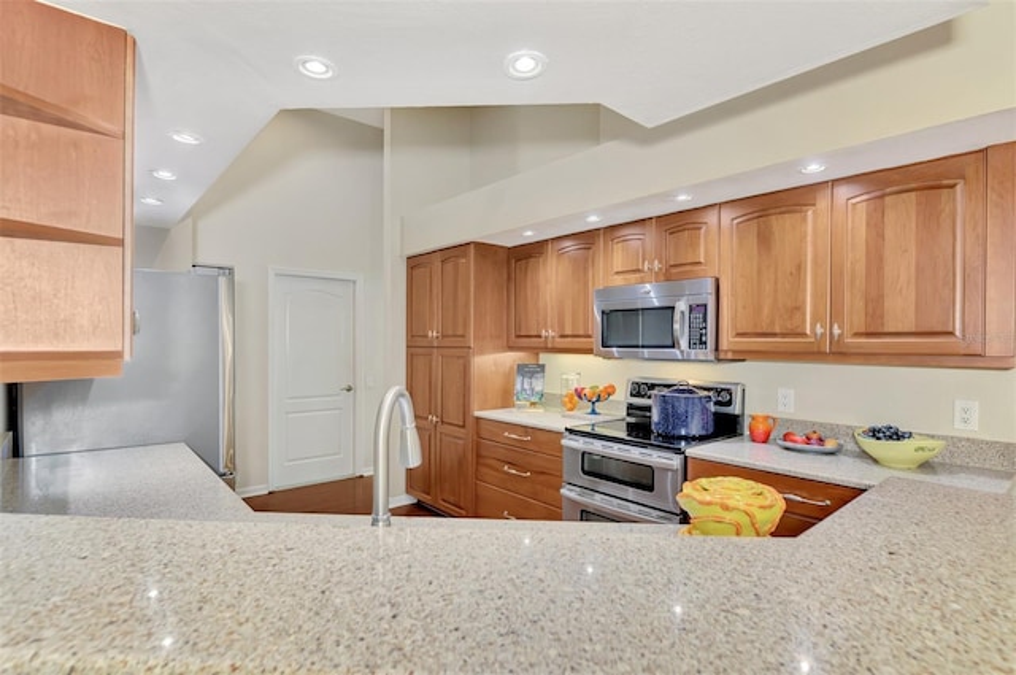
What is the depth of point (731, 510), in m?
1.010
